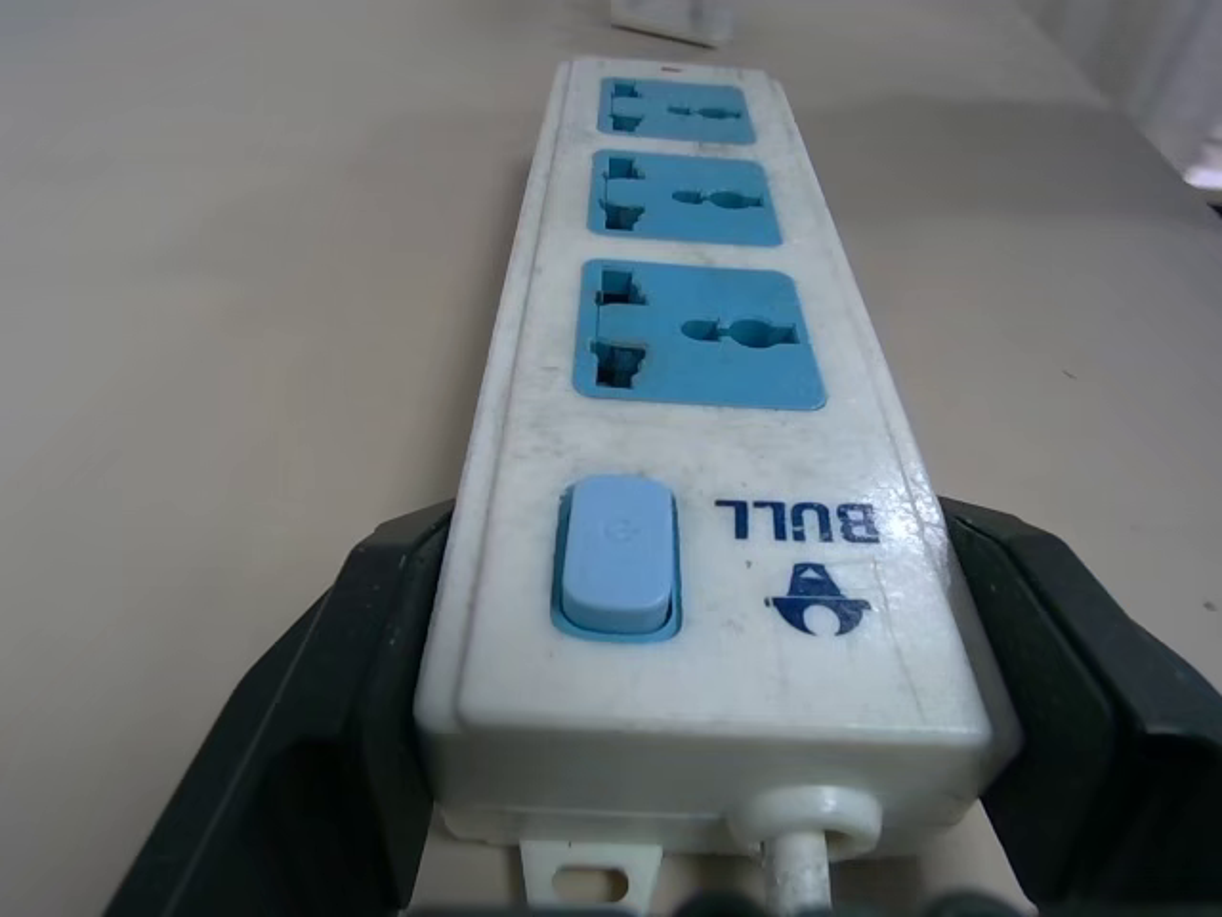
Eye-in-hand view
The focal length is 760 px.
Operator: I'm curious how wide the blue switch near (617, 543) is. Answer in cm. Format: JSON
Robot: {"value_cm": 1.2}
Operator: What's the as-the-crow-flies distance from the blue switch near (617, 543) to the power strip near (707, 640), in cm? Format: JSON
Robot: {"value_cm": 1.3}
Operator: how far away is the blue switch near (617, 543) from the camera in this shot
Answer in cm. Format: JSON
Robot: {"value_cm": 7.6}
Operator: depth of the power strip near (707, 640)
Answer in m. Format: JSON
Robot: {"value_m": 0.072}
